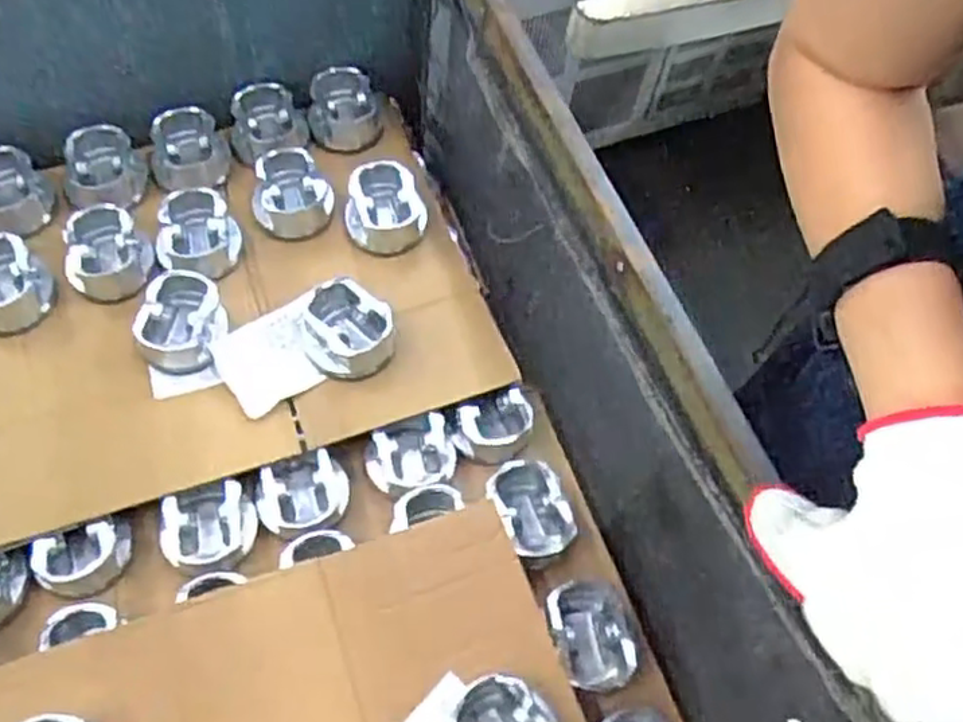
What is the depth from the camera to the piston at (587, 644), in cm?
79.0
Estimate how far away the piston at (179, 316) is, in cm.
89.5
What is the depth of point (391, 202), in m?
0.946
